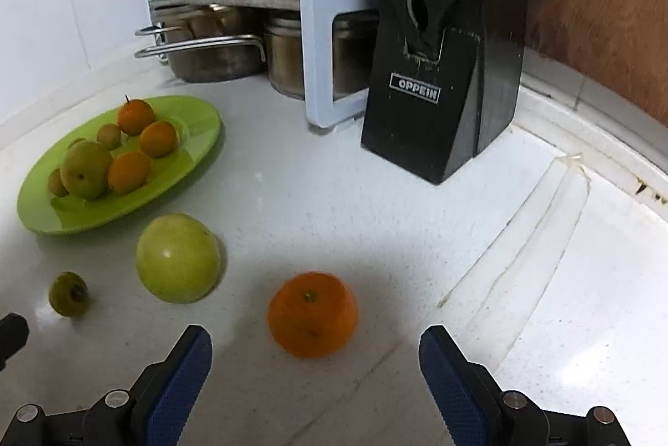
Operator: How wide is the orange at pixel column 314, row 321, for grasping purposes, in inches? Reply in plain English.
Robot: The true width of the orange at pixel column 314, row 321 is 1.6 in.
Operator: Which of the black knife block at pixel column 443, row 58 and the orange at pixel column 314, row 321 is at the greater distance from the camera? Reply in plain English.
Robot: Depth comparison of the black knife block at pixel column 443, row 58 and the orange at pixel column 314, row 321: the farther is the black knife block.
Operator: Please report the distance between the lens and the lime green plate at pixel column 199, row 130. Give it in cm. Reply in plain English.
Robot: The lime green plate at pixel column 199, row 130 is at a depth of 29.8 cm.
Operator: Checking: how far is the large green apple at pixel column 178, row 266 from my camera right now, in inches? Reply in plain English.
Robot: Along the camera's viewing axis, the large green apple at pixel column 178, row 266 is 6.5 in out.
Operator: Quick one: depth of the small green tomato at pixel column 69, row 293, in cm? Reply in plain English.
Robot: The small green tomato at pixel column 69, row 293 has a depth from the camera of 16.6 cm.
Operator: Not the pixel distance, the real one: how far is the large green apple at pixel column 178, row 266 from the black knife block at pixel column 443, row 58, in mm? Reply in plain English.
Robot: A string stretched from the large green apple at pixel column 178, row 266 to the black knife block at pixel column 443, row 58 would measure 209 mm.
